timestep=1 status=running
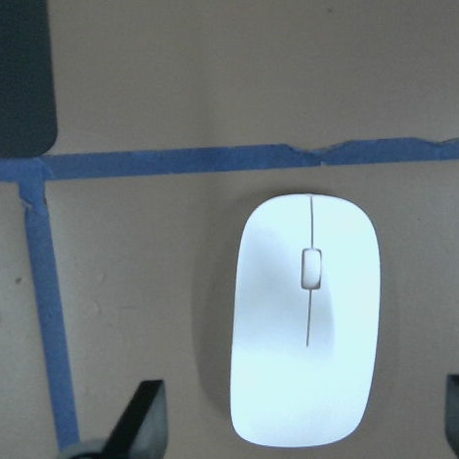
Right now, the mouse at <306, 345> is 3.8 cm from the gripper tips.
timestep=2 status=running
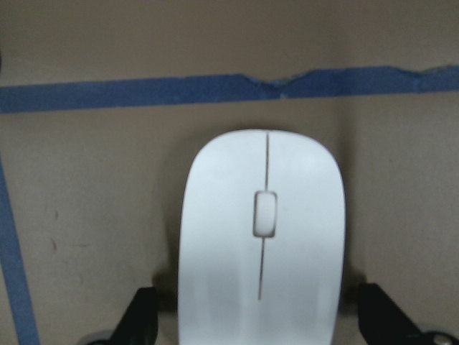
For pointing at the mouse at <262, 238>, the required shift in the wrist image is up.
